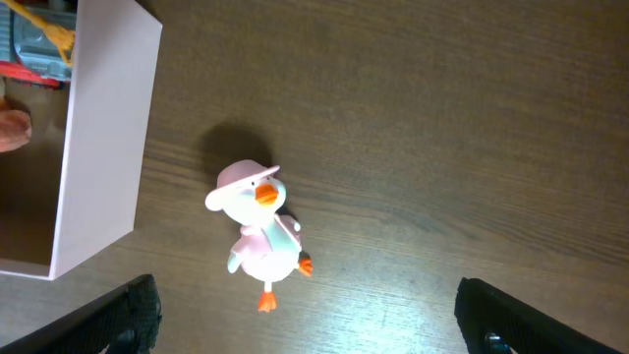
Hey, is the hand aimed at the plush duck at (248, 195) to within about 0.04 m?
(A) Yes
(B) No
(B) No
How far must the jaws travel forward to reach the level of the plush duck at (248, 195)?
(A) 0.469 m
(B) 0.081 m
(C) 0.262 m
(D) 0.146 m
(D) 0.146 m
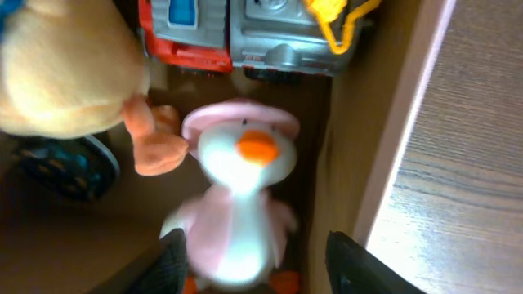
How far must the jaws travel forward to reach the level of the plush duck at (239, 131)?
(A) 0.050 m
(B) 0.029 m
(A) 0.050 m
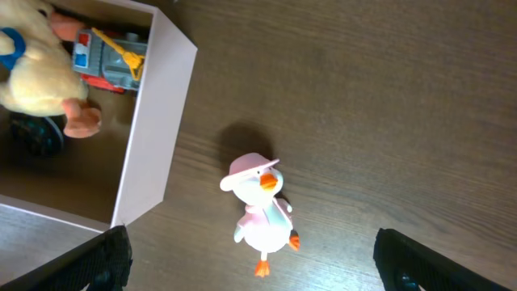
How far must the jaws travel forward to reach the level of the plush duck at (254, 180)?
(A) 0.103 m
(B) 0.147 m
(C) 0.073 m
(B) 0.147 m
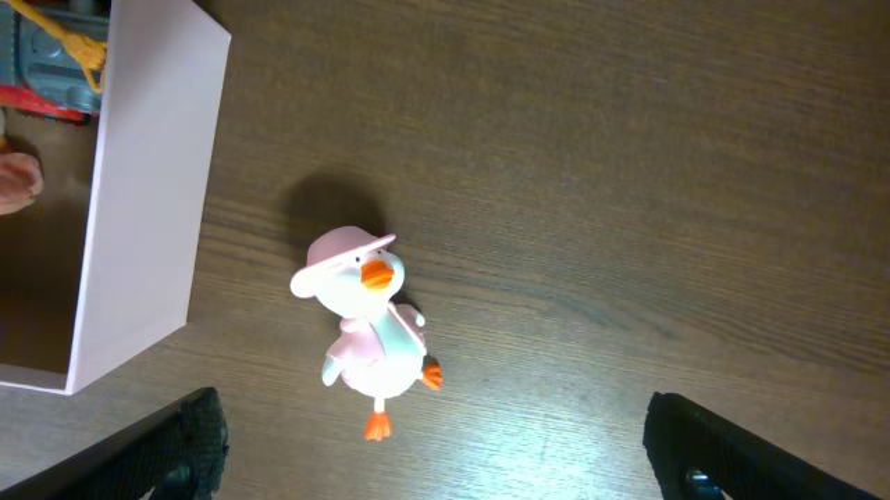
How far must the jaws travel forward to reach the level of the plush duck at (351, 275)?
(A) 0.146 m
(B) 0.066 m
(A) 0.146 m
